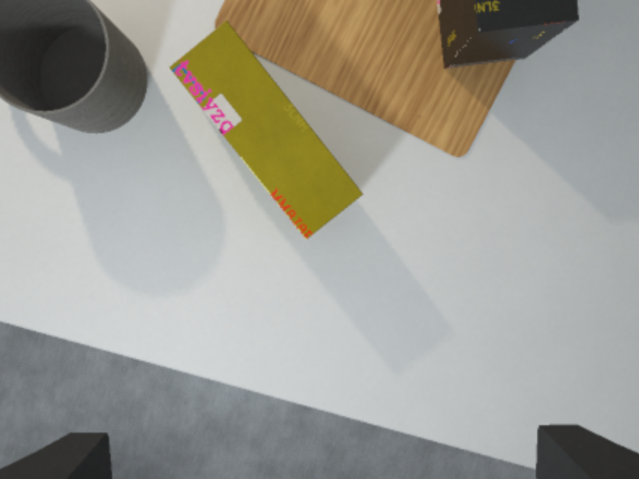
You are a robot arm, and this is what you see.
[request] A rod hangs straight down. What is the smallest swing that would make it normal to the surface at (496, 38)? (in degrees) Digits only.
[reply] 90
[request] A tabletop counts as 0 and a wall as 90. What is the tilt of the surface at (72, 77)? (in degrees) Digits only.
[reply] 0
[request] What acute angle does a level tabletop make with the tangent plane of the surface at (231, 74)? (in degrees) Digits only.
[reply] 0
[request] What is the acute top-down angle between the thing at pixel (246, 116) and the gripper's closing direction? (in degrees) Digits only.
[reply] 53
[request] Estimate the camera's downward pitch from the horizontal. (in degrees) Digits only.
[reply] 87
